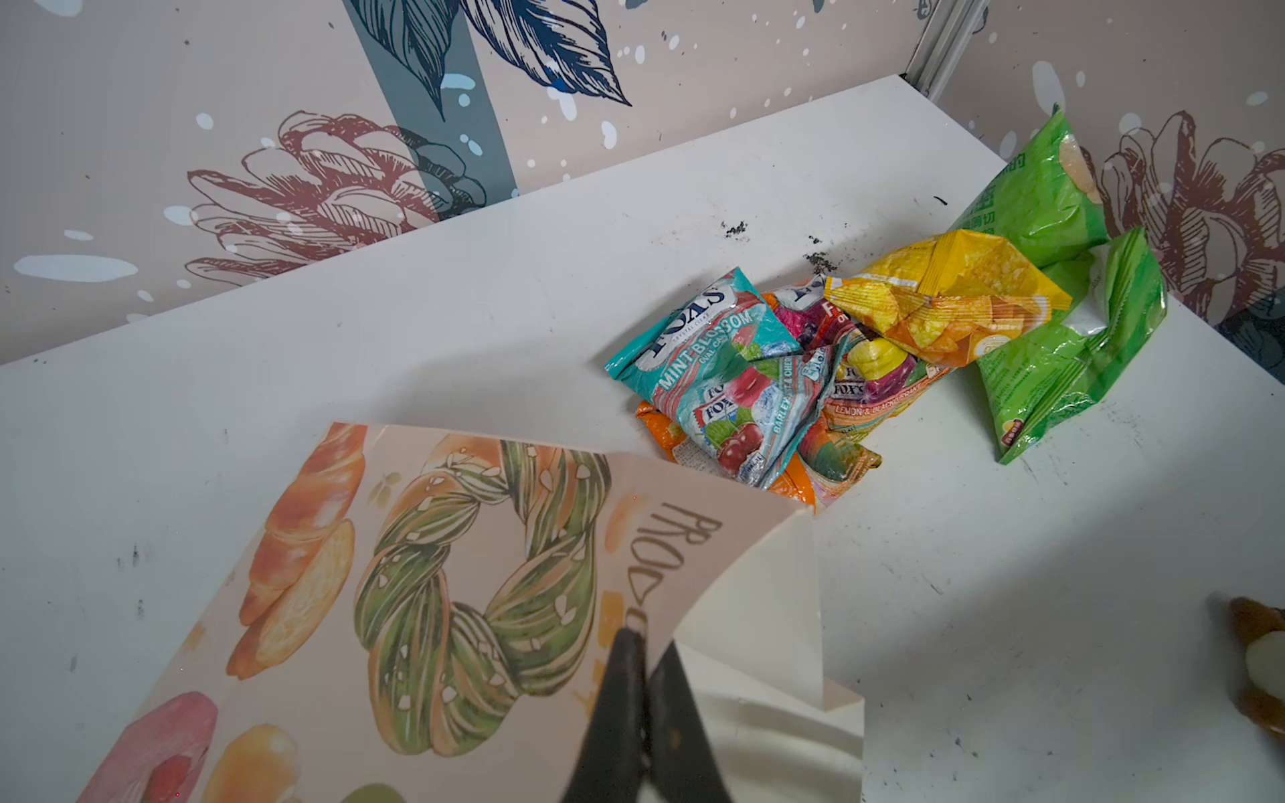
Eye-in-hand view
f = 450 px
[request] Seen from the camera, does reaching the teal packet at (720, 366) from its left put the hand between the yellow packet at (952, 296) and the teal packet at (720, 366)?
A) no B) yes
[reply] A
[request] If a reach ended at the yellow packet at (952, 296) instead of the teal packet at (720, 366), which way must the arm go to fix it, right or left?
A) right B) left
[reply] B
